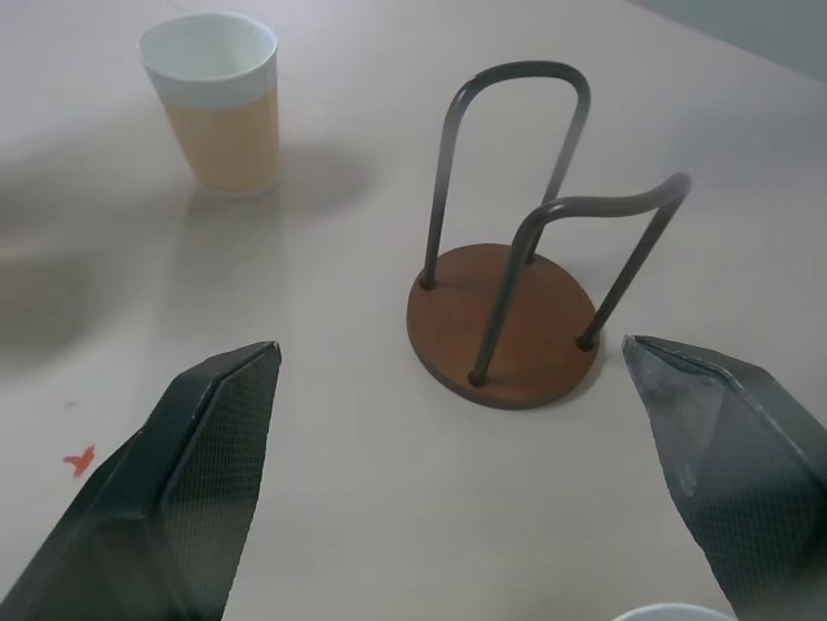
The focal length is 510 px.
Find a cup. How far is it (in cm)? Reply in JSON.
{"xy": [208, 61], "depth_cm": 30.6}
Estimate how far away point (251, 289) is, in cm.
29.2
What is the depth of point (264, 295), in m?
0.29
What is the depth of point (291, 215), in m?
0.33
